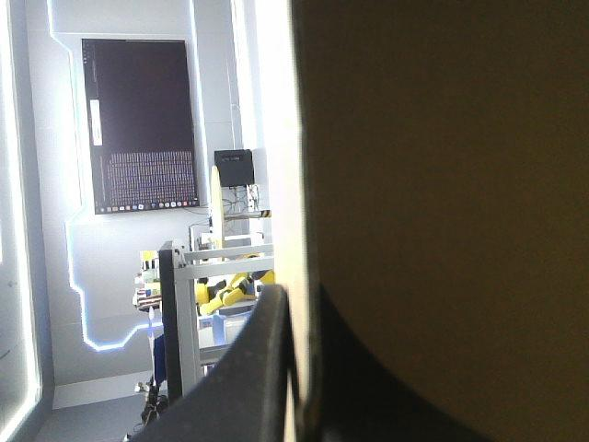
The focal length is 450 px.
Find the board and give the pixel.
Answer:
[442, 184]

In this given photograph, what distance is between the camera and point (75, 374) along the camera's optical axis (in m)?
4.249

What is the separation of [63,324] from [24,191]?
1.265m

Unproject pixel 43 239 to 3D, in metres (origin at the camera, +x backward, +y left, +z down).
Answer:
(-4.065, 2.183, 0.369)

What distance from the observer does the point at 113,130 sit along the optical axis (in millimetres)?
4041

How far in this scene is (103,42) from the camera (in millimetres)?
3959

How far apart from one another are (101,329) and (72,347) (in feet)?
0.989

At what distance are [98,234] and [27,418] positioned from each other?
1.613 meters

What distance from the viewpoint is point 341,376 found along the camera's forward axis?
7.5cm

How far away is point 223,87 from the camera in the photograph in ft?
13.738

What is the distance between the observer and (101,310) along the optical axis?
13.853 feet

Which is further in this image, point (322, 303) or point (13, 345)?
point (13, 345)

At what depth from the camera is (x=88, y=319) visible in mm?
4207

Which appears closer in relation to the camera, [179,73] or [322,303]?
[322,303]

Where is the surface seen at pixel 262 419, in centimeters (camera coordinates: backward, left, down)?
(-6.3, 0.4, 3.0)

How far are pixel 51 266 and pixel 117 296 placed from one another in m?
0.625

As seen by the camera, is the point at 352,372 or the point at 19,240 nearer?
the point at 352,372

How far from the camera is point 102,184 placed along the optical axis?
407.8cm
